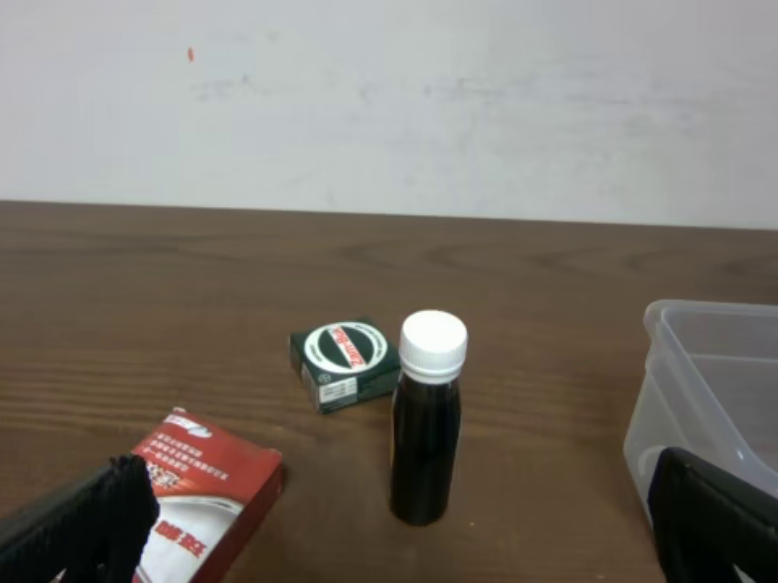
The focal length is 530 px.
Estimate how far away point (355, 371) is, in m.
0.340
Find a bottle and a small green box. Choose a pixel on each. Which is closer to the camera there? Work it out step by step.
Bottle: pixel (435, 337), depth ~ 22.9 cm
Small green box: pixel (344, 357), depth ~ 34.9 cm
Comparison: 22.9 < 34.9
Answer: bottle
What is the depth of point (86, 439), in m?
0.315
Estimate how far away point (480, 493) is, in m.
0.294
